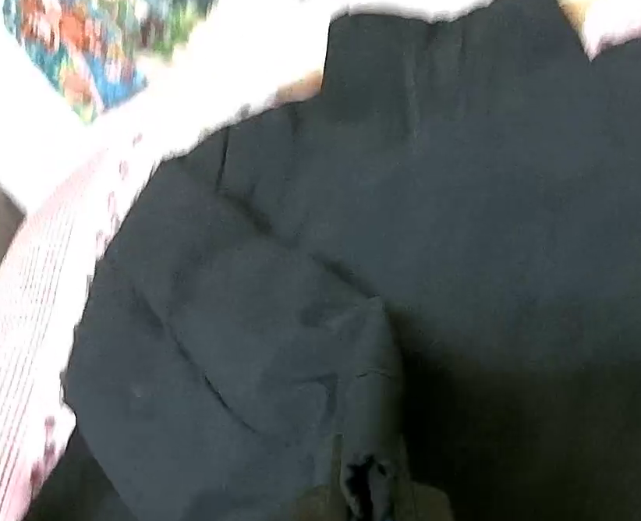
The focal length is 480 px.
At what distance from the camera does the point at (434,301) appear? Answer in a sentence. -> The depth of the point at (434,301) is 22.3 cm.
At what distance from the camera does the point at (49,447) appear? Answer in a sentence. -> The depth of the point at (49,447) is 33.0 cm.
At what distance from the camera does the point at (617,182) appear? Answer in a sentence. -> The depth of the point at (617,182) is 20.9 cm.
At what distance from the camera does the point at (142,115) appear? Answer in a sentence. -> The depth of the point at (142,115) is 88.8 cm.
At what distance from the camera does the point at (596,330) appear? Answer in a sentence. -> The depth of the point at (596,330) is 16.6 cm.
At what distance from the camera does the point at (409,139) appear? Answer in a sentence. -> The depth of the point at (409,139) is 34.7 cm.
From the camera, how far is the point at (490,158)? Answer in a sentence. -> The distance between the lens and the point at (490,158) is 27.8 cm.
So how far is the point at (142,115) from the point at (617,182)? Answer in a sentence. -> The estimated distance from the point at (617,182) to the point at (142,115) is 88.2 cm.
